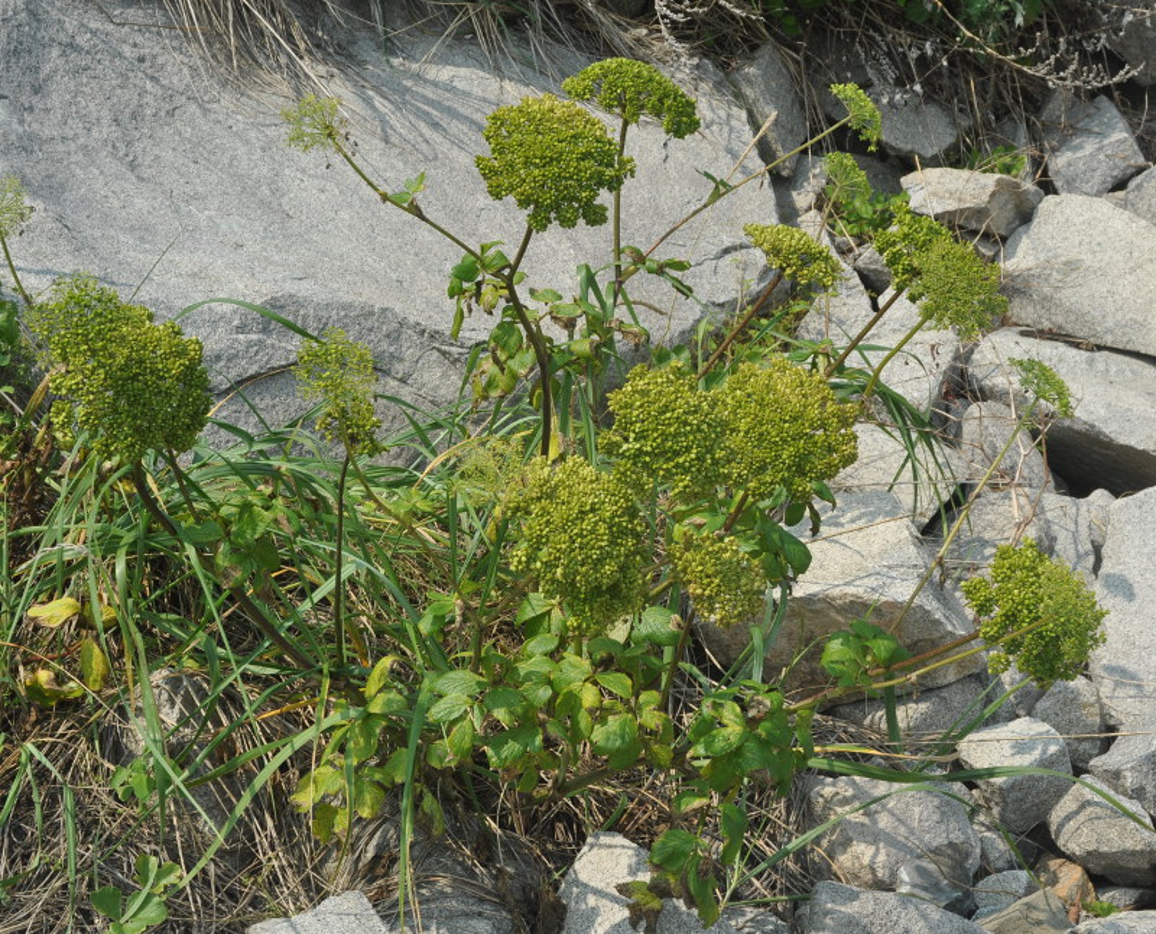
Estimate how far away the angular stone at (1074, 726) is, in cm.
373.6
